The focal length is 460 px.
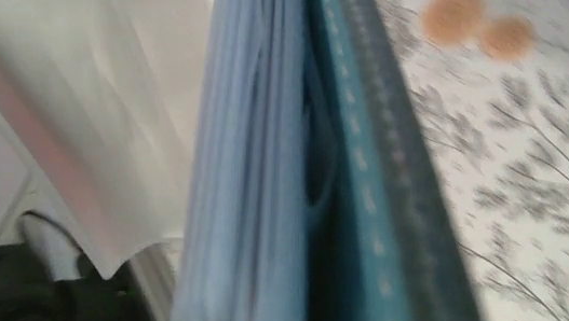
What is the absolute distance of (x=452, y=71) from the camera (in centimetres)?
30.7

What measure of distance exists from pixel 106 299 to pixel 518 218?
0.36 m

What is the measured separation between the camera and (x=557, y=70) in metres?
0.27

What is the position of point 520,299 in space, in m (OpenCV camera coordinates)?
(0.128, 0.075, 0.259)

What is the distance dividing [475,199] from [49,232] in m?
0.51

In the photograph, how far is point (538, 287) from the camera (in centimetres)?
25.6

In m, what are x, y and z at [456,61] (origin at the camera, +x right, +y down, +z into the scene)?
(0.113, -0.066, 0.307)

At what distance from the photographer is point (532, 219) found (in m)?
0.26

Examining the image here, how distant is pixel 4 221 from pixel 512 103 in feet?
2.33

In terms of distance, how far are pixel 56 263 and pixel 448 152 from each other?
472 millimetres

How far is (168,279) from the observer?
0.44 m

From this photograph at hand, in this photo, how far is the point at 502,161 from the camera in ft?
0.91

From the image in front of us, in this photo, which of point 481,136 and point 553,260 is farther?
point 481,136

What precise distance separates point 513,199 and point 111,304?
35.9cm

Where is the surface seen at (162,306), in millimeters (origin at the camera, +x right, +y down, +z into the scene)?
(-115, 137, 440)

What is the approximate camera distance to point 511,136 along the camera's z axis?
0.28 meters

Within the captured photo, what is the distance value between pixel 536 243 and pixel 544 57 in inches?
4.26

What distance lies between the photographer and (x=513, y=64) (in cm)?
28.4

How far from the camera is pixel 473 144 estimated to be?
291mm
